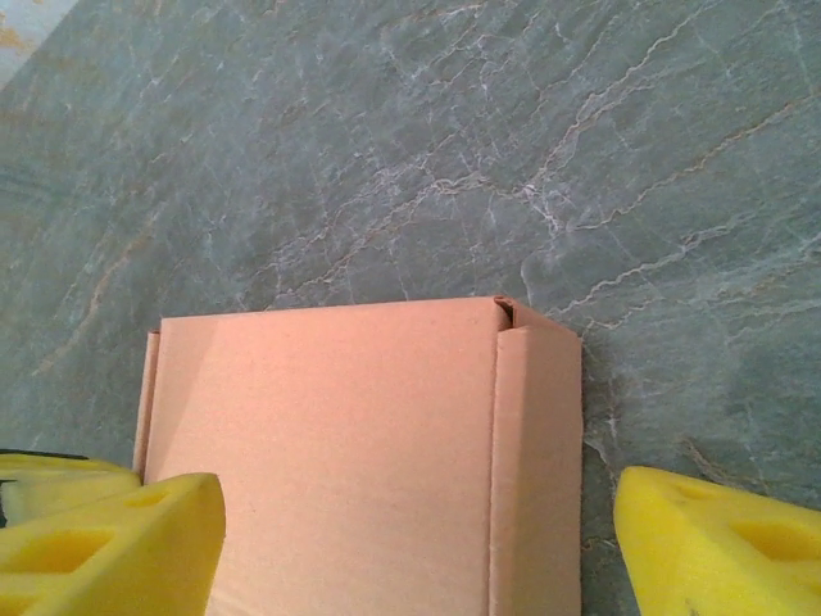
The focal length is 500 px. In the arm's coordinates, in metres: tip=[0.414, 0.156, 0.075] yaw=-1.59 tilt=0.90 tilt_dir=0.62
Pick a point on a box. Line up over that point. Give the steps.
Box: pixel (391, 445)
Spot straight below the gripper: (457, 484)
Gap right in the image ≈ -0.017 m
Gap up in the image ≈ 0.008 m
Image right, in the arm's axes = (cos(yaw), sin(yaw)) = (cos(-1.59), sin(-1.59)) = (-0.019, -1.000)
Image up, in the arm's axes = (-sin(yaw), cos(yaw)) = (1.000, -0.019)
Move = gap right × image right + gap up × image up = -0.017 × (-0.019, -1.000) + 0.008 × (1.000, -0.019) = (0.008, 0.017) m
Target = tip + move = (0.414, 0.156) + (0.008, 0.017) = (0.422, 0.173) m
Distance to move = √(0.008² + 0.017²) = 0.019 m
Lined up before the move (within 0.02 m)? 0.019 < 0.02, so yes
